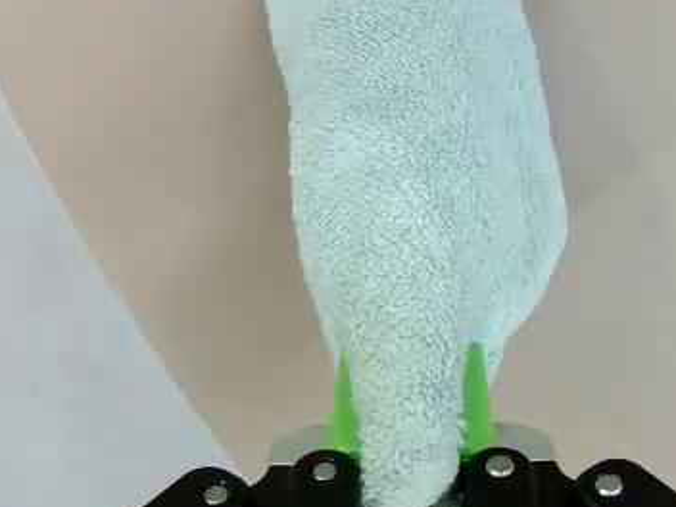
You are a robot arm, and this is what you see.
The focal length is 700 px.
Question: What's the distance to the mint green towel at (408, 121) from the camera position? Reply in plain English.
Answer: The distance from the camera to the mint green towel at (408, 121) is 158mm.

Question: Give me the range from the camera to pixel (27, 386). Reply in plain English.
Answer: Pixel (27, 386) lies at roughly 1422mm from the camera.

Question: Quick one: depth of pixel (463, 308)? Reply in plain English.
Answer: The range from the camera to pixel (463, 308) is 145mm.

